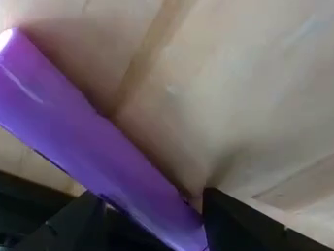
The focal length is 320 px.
The lateral correction needed for the purple marker at (75, 132) is to the left.
Per the wrist feed, pointing the jaws at the purple marker at (75, 132) needs a move up.
